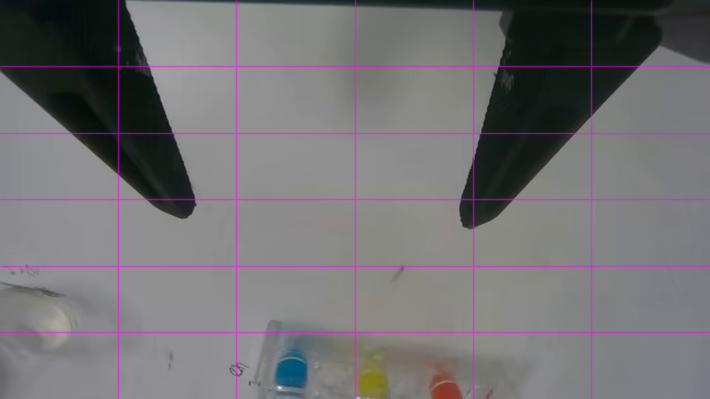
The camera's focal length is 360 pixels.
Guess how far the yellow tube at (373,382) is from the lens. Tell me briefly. That's 31 cm.
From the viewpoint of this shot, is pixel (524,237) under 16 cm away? No.
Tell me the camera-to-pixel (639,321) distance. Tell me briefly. Looks like 37 cm.
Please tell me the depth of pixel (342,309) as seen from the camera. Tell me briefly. 33 cm.
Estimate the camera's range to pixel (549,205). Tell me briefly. Roughly 31 cm.
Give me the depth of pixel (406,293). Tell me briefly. I'd say 33 cm.
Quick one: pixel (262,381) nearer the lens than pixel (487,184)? No.
